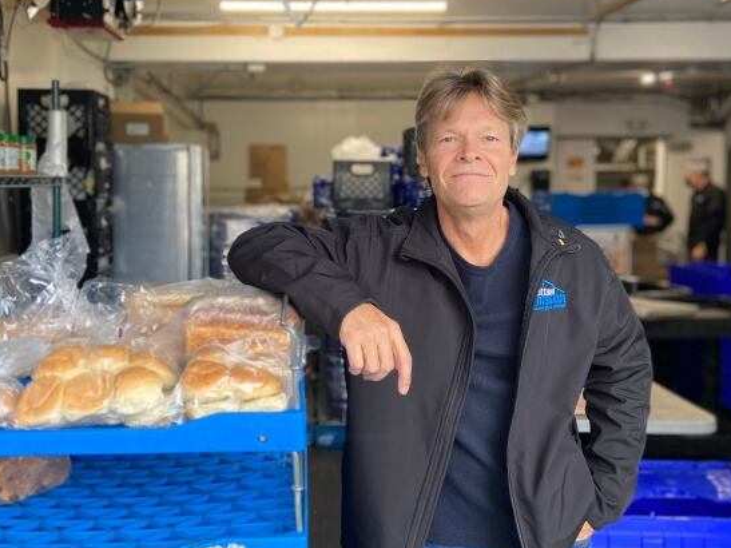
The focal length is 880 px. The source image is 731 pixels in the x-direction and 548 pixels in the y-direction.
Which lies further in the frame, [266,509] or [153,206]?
[153,206]

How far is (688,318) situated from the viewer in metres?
4.65

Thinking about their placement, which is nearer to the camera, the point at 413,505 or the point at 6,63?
the point at 413,505

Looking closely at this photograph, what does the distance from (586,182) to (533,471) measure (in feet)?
40.0

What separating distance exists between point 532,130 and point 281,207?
611cm

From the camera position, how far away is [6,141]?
2.85 meters

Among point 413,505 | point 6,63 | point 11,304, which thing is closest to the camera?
point 413,505

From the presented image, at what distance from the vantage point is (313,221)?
717 centimetres

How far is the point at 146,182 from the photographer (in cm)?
576

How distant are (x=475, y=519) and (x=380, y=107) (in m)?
10.8

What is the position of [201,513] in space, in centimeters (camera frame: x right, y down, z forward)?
(-29, 42, 154)

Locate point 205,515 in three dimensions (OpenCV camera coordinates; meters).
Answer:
(-0.28, 0.42, 1.53)

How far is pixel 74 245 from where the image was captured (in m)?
2.25

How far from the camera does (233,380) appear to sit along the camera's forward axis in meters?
1.36

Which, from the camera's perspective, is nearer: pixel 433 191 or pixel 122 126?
pixel 433 191

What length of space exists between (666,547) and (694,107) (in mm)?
12309

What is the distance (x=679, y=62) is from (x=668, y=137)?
596cm

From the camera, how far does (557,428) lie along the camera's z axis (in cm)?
159

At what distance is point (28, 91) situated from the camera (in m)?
4.47

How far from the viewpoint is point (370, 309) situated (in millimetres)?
1407

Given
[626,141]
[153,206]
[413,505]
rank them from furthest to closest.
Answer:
1. [626,141]
2. [153,206]
3. [413,505]

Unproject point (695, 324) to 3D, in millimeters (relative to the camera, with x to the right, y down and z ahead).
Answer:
(1682, 256, 4637)

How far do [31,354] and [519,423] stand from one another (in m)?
0.85
